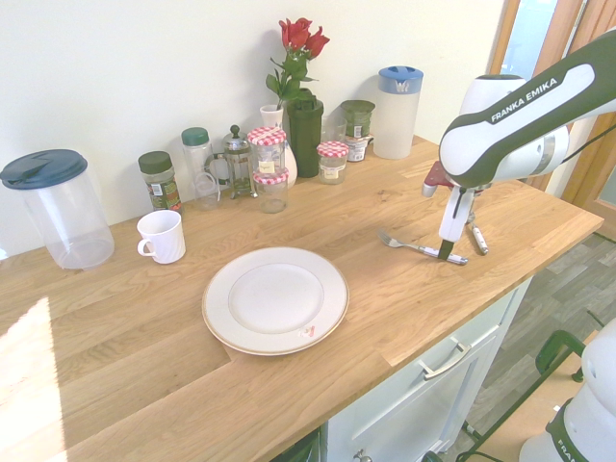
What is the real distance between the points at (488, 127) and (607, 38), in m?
0.137
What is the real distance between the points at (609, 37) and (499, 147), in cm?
14.1
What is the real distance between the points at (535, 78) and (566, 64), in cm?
3.3
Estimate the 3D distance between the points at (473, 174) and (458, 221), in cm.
13.6
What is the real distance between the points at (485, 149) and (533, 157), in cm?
8.4
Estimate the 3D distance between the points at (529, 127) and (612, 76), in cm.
8.3
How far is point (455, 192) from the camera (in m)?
0.631
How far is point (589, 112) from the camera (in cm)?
37.9
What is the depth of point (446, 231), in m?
0.628
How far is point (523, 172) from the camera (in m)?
0.512
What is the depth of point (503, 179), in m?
0.514
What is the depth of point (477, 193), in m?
0.653
